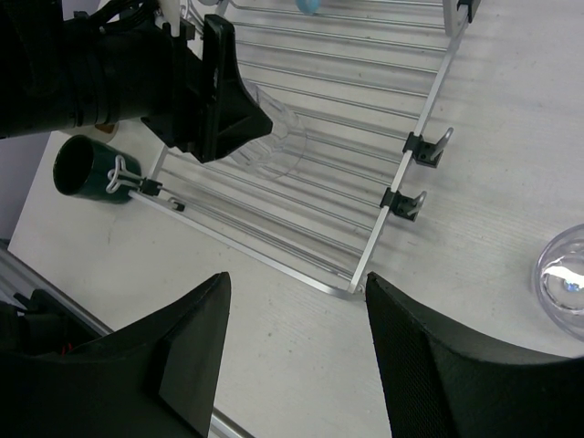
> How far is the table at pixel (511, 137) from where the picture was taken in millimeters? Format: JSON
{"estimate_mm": 348}
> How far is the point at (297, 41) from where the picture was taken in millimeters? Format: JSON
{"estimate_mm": 471}
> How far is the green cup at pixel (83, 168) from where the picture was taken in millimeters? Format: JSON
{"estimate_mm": 531}
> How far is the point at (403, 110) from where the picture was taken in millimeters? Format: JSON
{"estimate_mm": 398}
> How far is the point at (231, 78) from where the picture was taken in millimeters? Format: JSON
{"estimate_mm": 243}
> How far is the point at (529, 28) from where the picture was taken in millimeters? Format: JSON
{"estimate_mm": 356}
